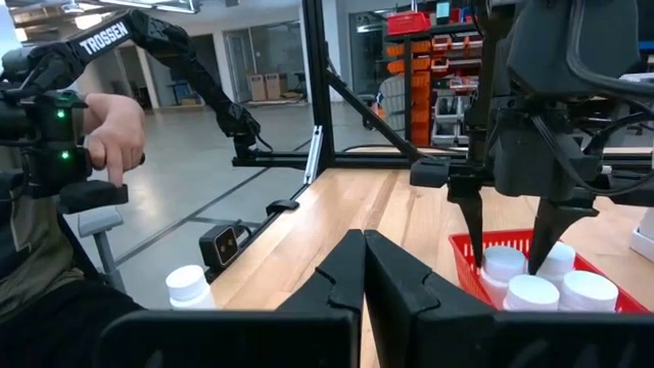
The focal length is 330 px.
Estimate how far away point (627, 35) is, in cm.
17.7
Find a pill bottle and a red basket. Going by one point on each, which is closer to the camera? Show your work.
Pill bottle: pixel (532, 292), depth: about 26.5 cm
Red basket: pixel (466, 267), depth: about 31.7 cm
Compare the depths: 26.5 < 31.7
Closer: pill bottle
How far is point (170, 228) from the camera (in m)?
2.497
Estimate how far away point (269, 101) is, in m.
5.034
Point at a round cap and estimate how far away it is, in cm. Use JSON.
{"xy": [503, 264], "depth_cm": 29.9}
